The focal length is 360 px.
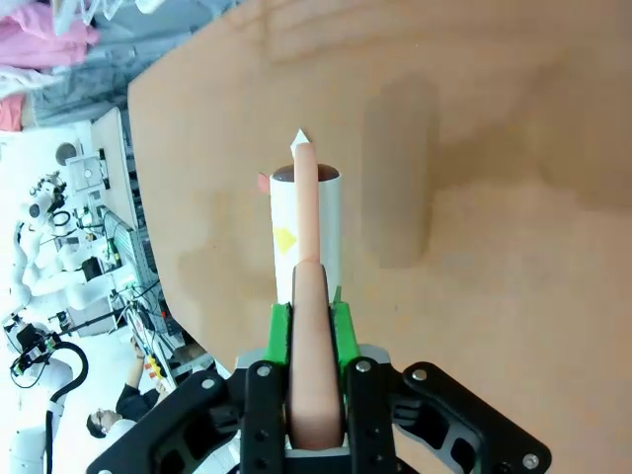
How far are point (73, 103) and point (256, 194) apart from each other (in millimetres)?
2360

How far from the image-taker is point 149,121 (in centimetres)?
65.6

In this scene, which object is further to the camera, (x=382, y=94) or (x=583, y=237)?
(x=382, y=94)

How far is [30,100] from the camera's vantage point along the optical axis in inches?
64.42

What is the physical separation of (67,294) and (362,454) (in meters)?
1.877

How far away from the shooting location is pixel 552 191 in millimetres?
160

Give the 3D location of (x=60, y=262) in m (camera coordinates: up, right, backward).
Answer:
(-0.126, -1.790, -2.068)

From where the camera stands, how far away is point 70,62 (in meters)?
1.362

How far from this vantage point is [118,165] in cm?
158.0

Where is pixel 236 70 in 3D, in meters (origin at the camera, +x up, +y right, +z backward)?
(0.195, -0.090, -0.367)

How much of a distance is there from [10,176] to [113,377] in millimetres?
2342

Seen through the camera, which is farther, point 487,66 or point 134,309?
point 134,309

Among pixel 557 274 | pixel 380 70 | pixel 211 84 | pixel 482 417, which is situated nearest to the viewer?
pixel 482 417

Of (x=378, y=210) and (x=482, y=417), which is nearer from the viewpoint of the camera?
(x=482, y=417)

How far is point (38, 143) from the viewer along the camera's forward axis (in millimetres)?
2799

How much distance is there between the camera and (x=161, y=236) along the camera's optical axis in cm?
76.3

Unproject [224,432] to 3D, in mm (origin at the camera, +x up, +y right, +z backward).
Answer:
(-61, -30, -104)

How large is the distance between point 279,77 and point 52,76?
187.3 centimetres

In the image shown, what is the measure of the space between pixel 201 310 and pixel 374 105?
0.548 meters

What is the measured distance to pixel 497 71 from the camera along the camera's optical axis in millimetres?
166

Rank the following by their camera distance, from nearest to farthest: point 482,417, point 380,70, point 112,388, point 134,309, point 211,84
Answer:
point 482,417 → point 380,70 → point 211,84 → point 134,309 → point 112,388

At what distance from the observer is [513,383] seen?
7.94 inches

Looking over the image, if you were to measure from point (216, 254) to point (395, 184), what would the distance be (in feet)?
1.158
